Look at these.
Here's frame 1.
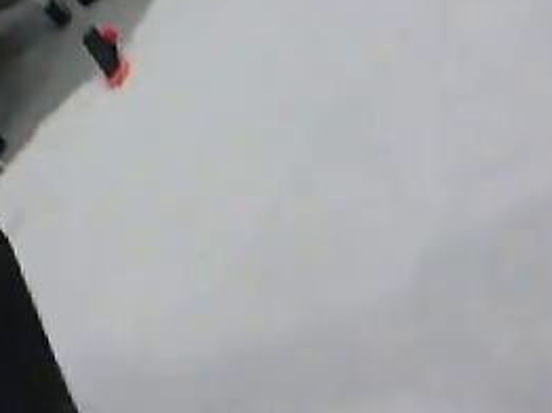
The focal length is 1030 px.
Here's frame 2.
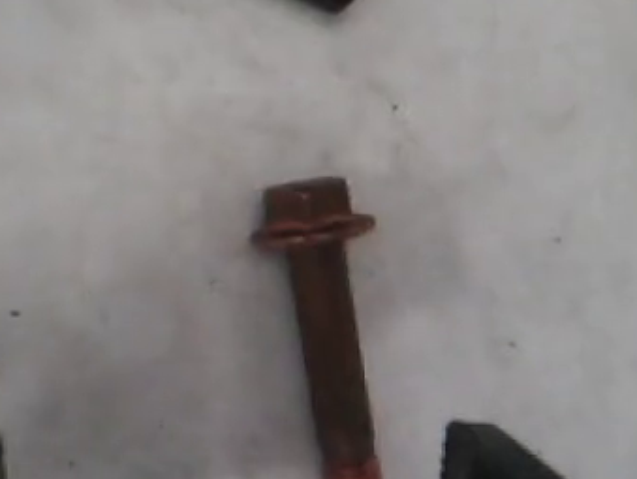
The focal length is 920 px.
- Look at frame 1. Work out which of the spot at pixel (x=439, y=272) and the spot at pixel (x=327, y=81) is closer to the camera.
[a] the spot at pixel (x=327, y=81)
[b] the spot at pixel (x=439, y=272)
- b
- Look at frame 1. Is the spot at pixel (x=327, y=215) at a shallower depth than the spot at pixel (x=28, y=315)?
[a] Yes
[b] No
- a
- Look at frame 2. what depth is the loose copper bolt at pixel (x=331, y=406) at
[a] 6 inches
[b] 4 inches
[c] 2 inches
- a
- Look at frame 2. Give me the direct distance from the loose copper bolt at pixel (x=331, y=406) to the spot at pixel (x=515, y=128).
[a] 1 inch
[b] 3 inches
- b
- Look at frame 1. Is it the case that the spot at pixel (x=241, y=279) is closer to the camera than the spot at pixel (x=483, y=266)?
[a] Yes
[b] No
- b
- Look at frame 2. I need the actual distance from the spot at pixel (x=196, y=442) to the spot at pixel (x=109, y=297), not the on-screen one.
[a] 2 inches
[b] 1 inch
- b
